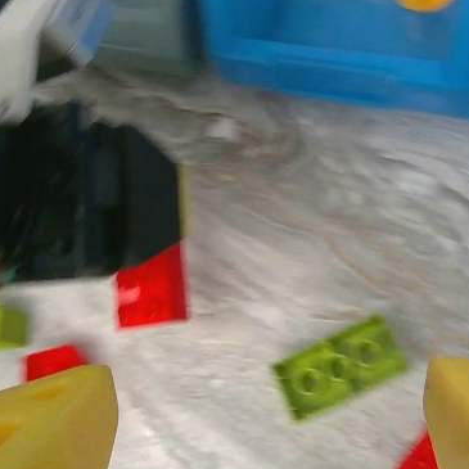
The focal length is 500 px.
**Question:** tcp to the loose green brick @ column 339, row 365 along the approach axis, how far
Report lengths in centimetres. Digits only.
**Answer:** 12

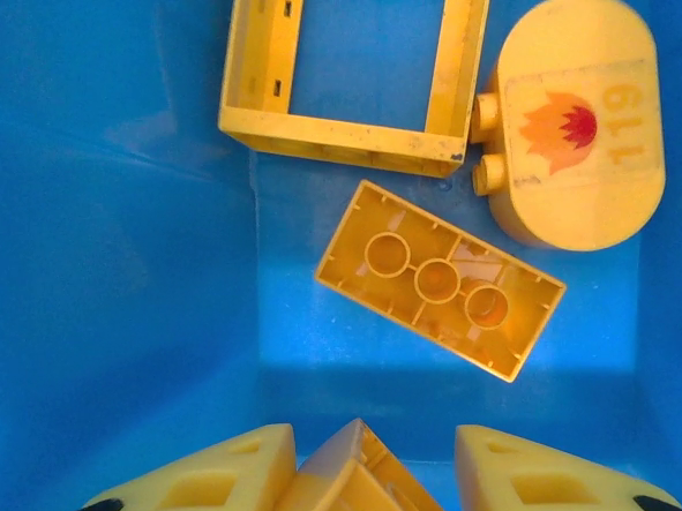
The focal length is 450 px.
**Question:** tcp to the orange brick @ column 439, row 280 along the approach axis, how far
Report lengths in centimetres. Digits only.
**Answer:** 4

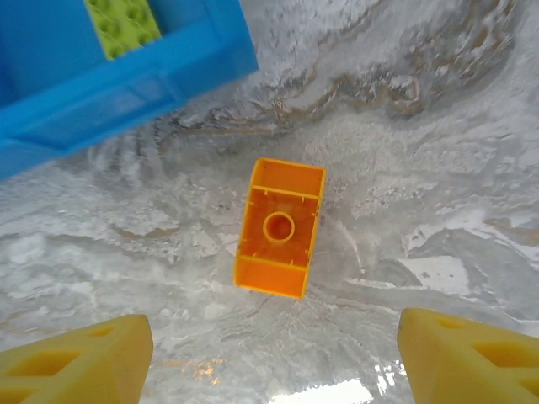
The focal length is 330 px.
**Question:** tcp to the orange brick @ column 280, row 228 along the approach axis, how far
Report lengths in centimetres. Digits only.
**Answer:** 6

